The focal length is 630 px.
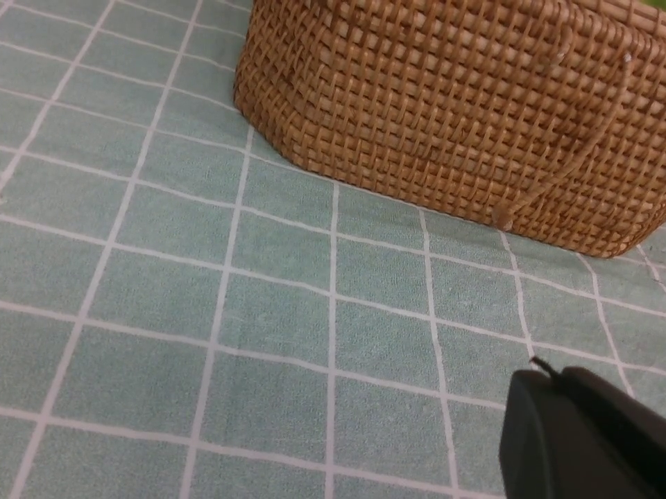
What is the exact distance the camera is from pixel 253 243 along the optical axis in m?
0.285

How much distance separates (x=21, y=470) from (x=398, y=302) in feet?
0.558

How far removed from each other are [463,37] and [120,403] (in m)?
0.198

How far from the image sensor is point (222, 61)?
0.382 metres

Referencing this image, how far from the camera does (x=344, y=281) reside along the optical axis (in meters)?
0.289

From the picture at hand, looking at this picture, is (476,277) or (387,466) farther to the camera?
(476,277)

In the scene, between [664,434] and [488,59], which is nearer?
[664,434]

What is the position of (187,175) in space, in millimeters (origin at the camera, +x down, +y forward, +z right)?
(-36, 300, -70)

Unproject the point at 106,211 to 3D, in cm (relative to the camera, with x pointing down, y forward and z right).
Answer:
(-1.7, 26.6, -9.7)

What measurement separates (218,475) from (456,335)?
133mm

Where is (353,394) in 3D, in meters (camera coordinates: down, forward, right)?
(0.058, 0.248, 0.008)

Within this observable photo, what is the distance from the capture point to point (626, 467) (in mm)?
88

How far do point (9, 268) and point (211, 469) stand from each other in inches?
4.19

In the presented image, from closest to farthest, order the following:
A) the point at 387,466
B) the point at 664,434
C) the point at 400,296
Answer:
the point at 664,434
the point at 387,466
the point at 400,296

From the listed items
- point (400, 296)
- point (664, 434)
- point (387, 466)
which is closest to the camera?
point (664, 434)

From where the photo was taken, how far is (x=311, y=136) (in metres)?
0.311

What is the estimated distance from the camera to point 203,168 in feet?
1.008

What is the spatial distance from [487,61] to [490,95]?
0.70 inches

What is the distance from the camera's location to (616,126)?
0.283m

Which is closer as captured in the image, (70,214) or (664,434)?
(664,434)

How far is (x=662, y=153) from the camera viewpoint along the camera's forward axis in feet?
0.946

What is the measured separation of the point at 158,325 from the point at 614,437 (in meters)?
0.178

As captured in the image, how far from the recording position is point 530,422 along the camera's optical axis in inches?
3.99
